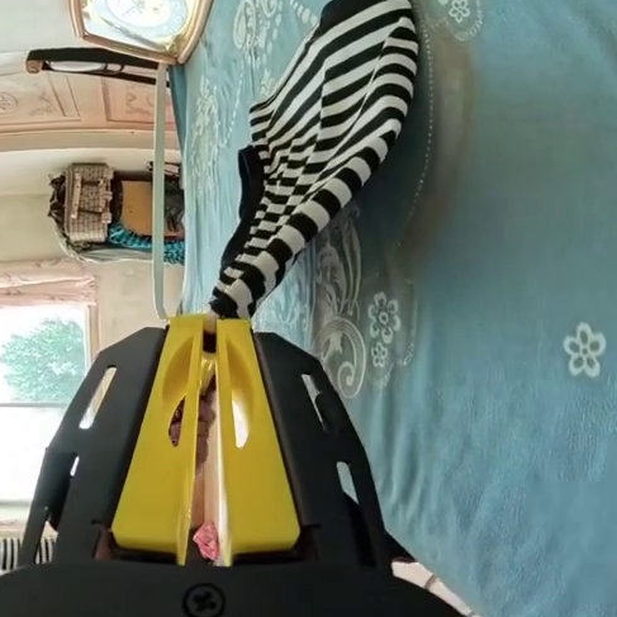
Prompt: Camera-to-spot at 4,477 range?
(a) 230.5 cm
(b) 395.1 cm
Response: a

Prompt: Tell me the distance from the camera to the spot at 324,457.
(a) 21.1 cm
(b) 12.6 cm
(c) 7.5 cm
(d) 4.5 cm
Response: c

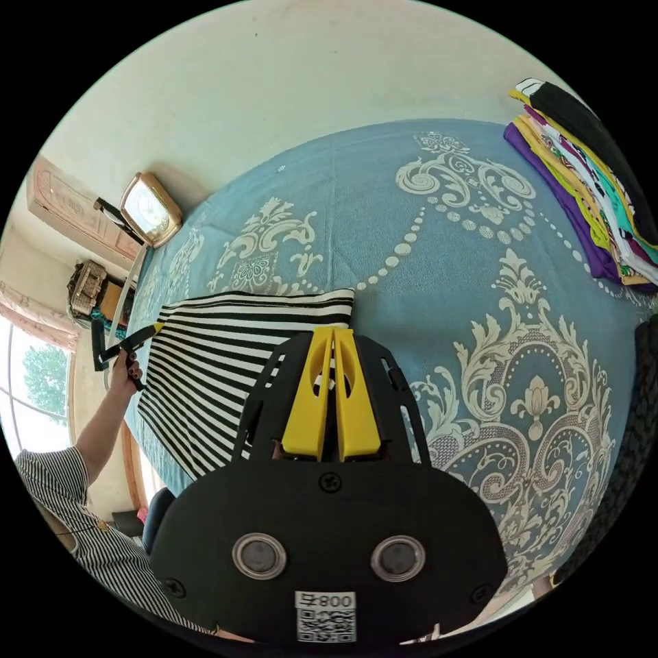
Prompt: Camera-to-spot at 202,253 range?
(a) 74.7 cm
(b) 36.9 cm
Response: b

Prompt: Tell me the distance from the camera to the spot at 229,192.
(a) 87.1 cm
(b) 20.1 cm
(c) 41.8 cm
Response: c

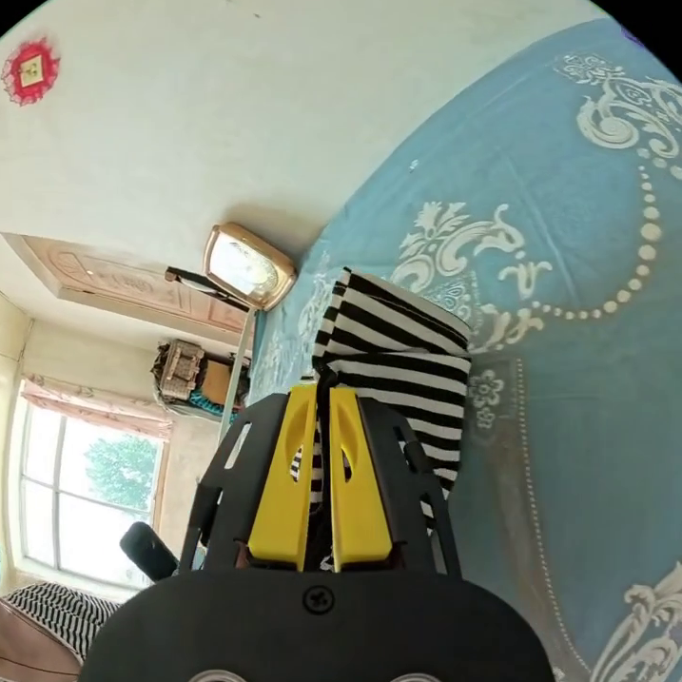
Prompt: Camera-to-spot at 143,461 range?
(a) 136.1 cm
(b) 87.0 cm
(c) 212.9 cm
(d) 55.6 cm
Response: c

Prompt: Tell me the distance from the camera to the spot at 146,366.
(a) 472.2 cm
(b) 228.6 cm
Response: b

